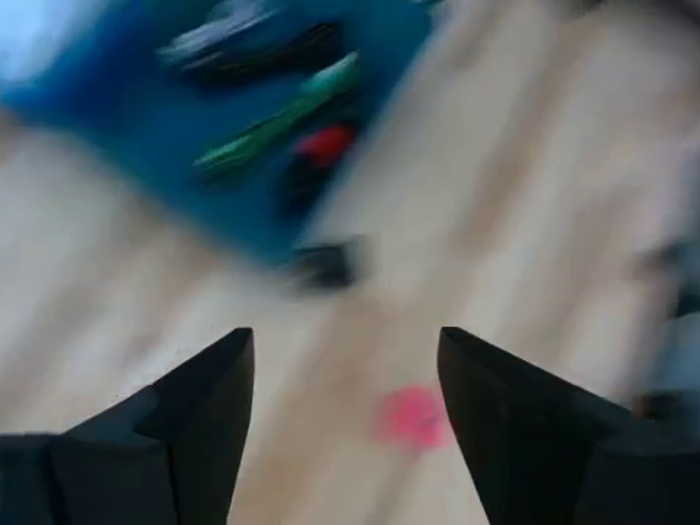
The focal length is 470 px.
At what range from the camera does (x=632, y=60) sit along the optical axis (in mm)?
491

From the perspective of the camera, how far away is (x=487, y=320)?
0.367 m

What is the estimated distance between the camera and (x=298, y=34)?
40.8 cm

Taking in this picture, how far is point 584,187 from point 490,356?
389 millimetres

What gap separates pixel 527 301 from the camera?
0.380 meters

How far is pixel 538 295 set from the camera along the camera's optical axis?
15.12 inches

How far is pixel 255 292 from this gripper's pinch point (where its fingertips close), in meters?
0.233

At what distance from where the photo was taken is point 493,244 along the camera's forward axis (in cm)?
39.0

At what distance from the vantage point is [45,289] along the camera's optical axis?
0.985 feet

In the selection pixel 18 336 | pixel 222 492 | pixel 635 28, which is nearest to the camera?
pixel 222 492

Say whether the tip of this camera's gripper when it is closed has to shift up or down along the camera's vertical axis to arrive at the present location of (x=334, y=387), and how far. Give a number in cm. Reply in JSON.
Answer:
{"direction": "down", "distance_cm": 6.6}

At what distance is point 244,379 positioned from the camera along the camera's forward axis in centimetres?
9.1

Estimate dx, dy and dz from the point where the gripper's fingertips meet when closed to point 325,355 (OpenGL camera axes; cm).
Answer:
(-1.8, -4.5, -22.1)

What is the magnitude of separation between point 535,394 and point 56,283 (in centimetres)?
32.2

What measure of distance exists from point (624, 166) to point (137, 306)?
0.429m

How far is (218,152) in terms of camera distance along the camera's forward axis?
35.5 centimetres

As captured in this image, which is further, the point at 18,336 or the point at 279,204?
the point at 279,204

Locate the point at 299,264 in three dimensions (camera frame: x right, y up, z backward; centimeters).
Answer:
(-3.8, -0.2, -34.6)

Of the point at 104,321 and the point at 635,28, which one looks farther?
the point at 635,28

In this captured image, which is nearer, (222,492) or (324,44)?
(222,492)

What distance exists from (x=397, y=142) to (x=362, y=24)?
11.0 cm

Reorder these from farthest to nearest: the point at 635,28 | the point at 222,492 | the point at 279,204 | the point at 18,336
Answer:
the point at 635,28 → the point at 279,204 → the point at 18,336 → the point at 222,492

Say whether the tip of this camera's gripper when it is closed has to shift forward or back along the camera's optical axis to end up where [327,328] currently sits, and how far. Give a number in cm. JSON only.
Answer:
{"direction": "forward", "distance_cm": 22.7}

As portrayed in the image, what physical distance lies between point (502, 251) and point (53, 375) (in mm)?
338

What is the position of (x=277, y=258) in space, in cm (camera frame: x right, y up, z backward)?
(-5.3, 0.3, -34.2)

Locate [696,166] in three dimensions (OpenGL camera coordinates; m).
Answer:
(0.318, 0.088, -0.462)

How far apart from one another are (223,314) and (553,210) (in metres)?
0.285
